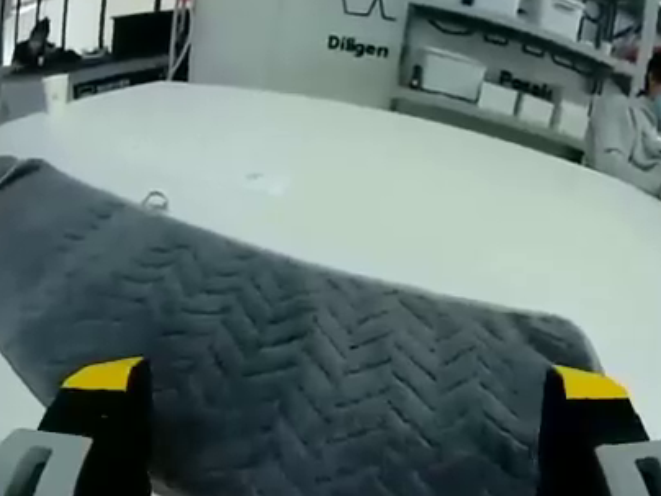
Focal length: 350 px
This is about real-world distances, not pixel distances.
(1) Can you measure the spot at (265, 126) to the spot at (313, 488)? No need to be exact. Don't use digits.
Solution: Five hundred seventy millimetres.
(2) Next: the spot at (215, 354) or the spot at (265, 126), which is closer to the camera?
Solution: The spot at (215, 354).
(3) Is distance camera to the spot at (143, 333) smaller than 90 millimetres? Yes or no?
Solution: No.
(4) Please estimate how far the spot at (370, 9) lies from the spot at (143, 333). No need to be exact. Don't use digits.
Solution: Two thousand five hundred seventy-eight millimetres.
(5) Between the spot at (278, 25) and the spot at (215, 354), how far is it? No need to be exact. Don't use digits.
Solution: Two thousand six hundred ninety-nine millimetres.
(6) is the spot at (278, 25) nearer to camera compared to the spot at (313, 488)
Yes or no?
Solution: No.
